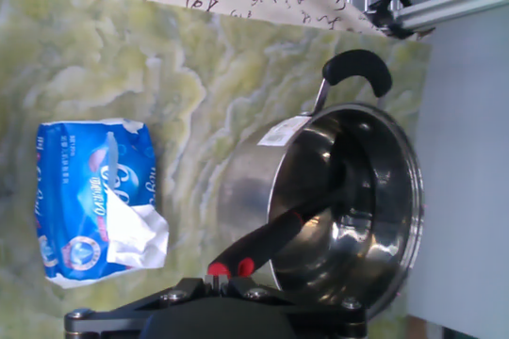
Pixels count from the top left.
If the pot near column 346, row 260 were pushed a little toward the left edge of the frame, would it get farther from the centre?
A) yes
B) no
-> B
Suppose a toy car drives from the pot near column 346, row 260 straight to the photo's right side. Does it have to cross the middle of the photo?
A) yes
B) no
-> B
After a quarter turn to the right, which edge would the blue-and-white tissue pack near column 103, row 230 be closer to, the bottom or top?
A) bottom
B) top
-> B
